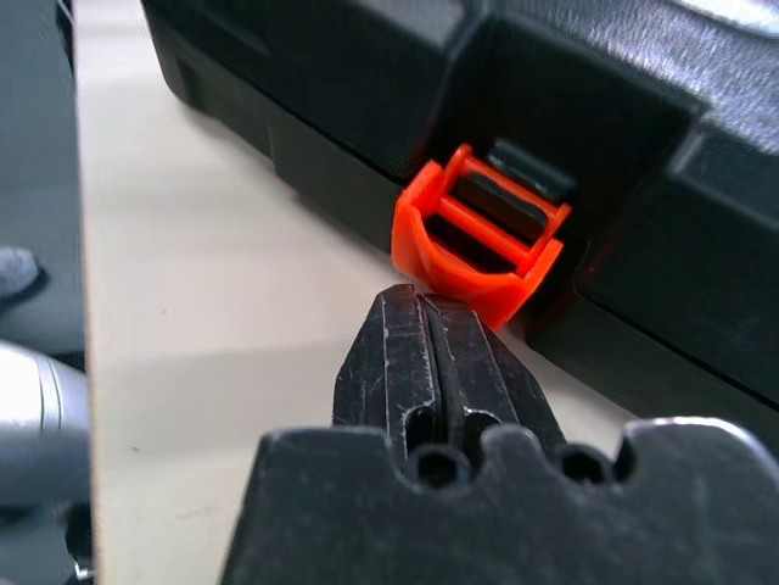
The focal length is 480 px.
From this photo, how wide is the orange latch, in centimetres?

Around 2.8 cm across.

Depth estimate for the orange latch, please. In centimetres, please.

Maybe 9.2 cm.

